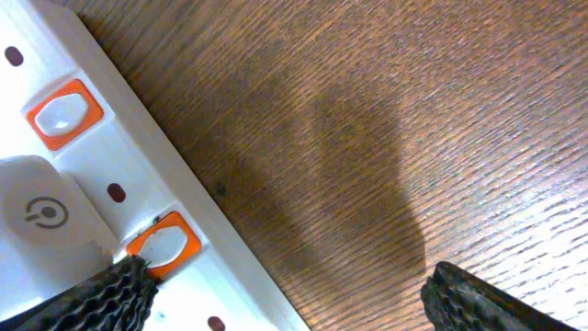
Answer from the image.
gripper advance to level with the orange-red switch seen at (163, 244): 0.7cm
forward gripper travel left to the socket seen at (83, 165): 1.6cm
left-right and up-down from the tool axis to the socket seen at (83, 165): Left by 6.8cm / up by 3.0cm
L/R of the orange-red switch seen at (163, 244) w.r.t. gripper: Left
